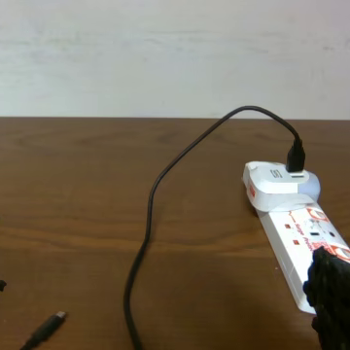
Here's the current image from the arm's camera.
- sideways alignment to the socket @ 298,228: 15.0 centimetres to the right
- tool tip to the socket @ 298,228 along axis: 18.1 centimetres
